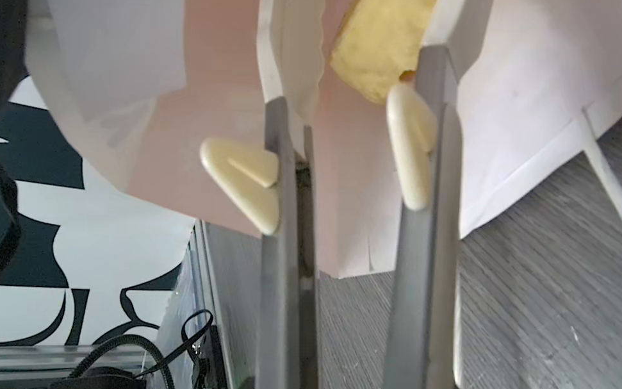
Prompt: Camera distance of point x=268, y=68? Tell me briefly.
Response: Looks like 0.105 meters.

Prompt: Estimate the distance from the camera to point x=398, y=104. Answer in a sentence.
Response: It's 0.081 meters away.

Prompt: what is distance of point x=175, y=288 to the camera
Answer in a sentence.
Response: It's about 0.750 meters away.

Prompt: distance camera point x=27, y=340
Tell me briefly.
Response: About 0.723 meters from the camera.

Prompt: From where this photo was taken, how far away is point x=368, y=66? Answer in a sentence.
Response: It's roughly 0.183 meters from the lens.

